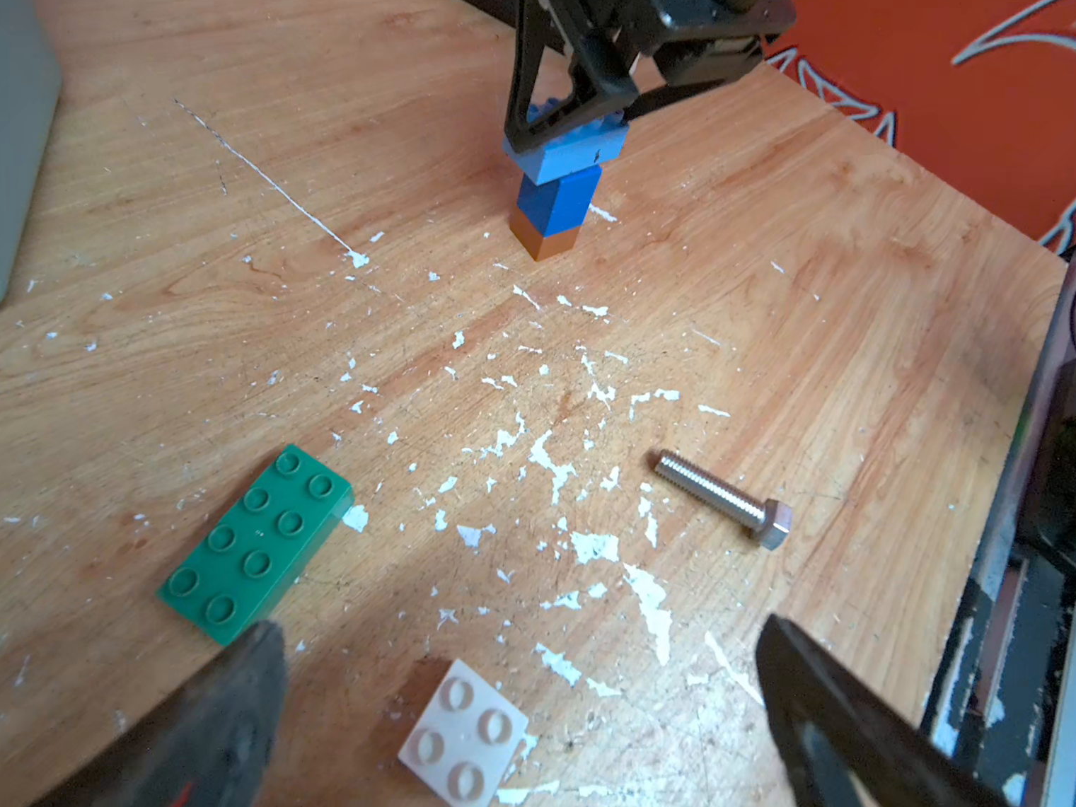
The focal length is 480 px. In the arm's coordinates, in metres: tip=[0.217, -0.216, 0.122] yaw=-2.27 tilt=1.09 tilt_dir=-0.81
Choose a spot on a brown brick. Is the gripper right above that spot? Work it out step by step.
Brown brick: pixel (548, 246)
Spot straight below the gripper: (466, 677)
Error right in the image ~ 0.042 m
Error up in the image ~ 0.222 m
Image right, in the arm's axes = (cos(yaw), sin(yaw)) = (cos(-2.27), sin(-2.27)) = (-0.644, -0.765)
Image up, in the arm's axes = (-sin(yaw), cos(yaw)) = (0.765, -0.644)
Move = error right * image right + error up * image up = 0.042 * (-0.644, -0.765) + 0.222 * (0.765, -0.644) = (0.143, -0.175) m
Goal = tip + move = (0.217, -0.216) + (0.143, -0.175) = (0.360, -0.391) m
Distance to move = sqrt(0.143**2 + (-0.175)**2) = 0.226 m
Lined up (within 0.02 m)? 0.226 >= 0.02, so no
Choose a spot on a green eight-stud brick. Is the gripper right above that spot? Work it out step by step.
Green eight-stud brick: pixel (257, 542)
Spot straight below the gripper: (466, 677)
Error right in the image ~ -0.080 m
Error up in the image ~ 0.040 m
Image right, in the arm's axes = (cos(yaw), sin(yaw)) = (cos(-2.27), sin(-2.27)) = (-0.644, -0.765)
Image up, in the arm's axes = (-sin(yaw), cos(yaw)) = (0.765, -0.644)
Move = error right * image right + error up * image up = -0.080 * (-0.644, -0.765) + 0.040 * (0.765, -0.644) = (0.082, 0.035) m
Goal = tip + move = (0.217, -0.216) + (0.082, 0.035) = (0.299, -0.181) m
Distance to move = sqrt(0.082**2 + 0.035**2) = 0.089 m
Lined up (within 0.02 m)? 0.089 >= 0.02, so no
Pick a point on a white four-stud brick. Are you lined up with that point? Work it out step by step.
White four-stud brick: pixel (465, 733)
Spot straight below the gripper: (466, 677)
Error right in the image ~ 0.001 m
Error up in the image ~ -0.015 m
Image right, in the arm's axes = (cos(yaw), sin(yaw)) = (cos(-2.27), sin(-2.27)) = (-0.644, -0.765)
Image up, in the arm's axes = (-sin(yaw), cos(yaw)) = (0.765, -0.644)
Move = error right * image right + error up * image up = 0.001 * (-0.644, -0.765) + (-0.015) * (0.765, -0.644) = (-0.012, 0.009) m
Goal = tip + move = (0.217, -0.216) + (-0.012, 0.009) = (0.205, -0.207) m
Distance to move = sqrt((-0.012)**2 + 0.009**2) = 0.015 m
Lined up (within 0.02 m)? 0.015 < 0.02, so yes
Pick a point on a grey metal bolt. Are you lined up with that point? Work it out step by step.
Grey metal bolt: pixel (721, 500)
Spot straight below the gripper: (466, 677)
Error right in the image ~ 0.122 m
Error up in the image ~ 0.071 m
Image right, in the arm's axes = (cos(yaw), sin(yaw)) = (cos(-2.27), sin(-2.27)) = (-0.644, -0.765)
Image up, in the arm's axes = (-sin(yaw), cos(yaw)) = (0.765, -0.644)
Move = error right * image right + error up * image up = 0.122 * (-0.644, -0.765) + 0.071 * (0.765, -0.644) = (-0.024, -0.139) m
Goal = tip + move = (0.217, -0.216) + (-0.024, -0.139) = (0.193, -0.355) m
Distance to move = sqrt((-0.024)**2 + (-0.139)**2) = 0.141 m
Lined up (within 0.02 m)? 0.141 >= 0.02, so no
